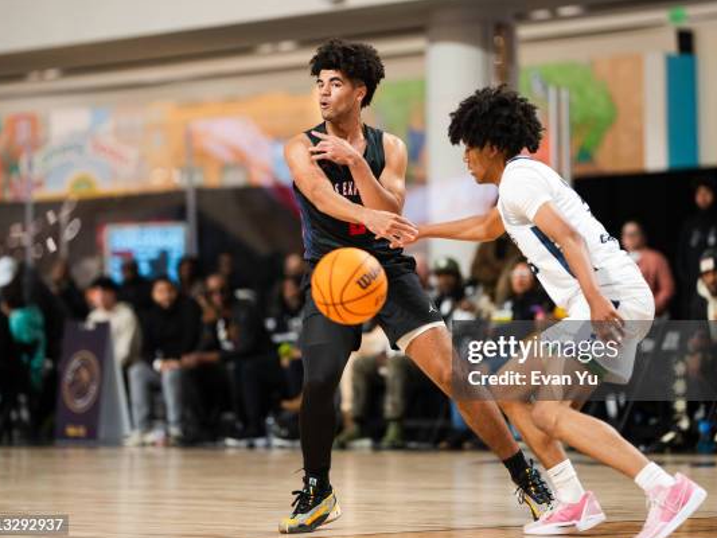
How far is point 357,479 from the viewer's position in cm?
1021

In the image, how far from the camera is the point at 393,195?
6.85 meters

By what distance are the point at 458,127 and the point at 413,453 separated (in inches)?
290

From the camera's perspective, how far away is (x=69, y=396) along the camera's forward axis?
638 inches

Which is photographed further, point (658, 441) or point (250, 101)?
point (250, 101)

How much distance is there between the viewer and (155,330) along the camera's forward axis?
16023 mm

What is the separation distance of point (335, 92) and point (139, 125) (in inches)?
473

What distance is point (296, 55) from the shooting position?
21.4 metres

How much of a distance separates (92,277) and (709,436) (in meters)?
8.61

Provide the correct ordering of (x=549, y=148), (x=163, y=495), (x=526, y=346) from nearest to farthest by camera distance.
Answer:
(x=526, y=346)
(x=163, y=495)
(x=549, y=148)

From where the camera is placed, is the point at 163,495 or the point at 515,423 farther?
the point at 163,495

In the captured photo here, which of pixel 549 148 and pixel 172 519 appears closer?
pixel 172 519

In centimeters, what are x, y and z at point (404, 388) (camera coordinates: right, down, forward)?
(44, 115, 1418)

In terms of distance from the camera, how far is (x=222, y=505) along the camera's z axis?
8261mm

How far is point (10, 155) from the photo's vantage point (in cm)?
2032

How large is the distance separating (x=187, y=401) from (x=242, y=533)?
9053mm

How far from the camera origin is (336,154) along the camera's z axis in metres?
6.62

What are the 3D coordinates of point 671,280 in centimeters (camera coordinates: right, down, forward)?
(294, 11, 1379)

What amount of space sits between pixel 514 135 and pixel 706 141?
11.8 m

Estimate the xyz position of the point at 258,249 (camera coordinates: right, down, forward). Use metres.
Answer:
(-1.19, -0.23, 17.64)

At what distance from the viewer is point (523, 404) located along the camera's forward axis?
21.1 feet

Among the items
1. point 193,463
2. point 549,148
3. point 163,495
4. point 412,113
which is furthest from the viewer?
point 412,113

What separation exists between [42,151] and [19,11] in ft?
7.21
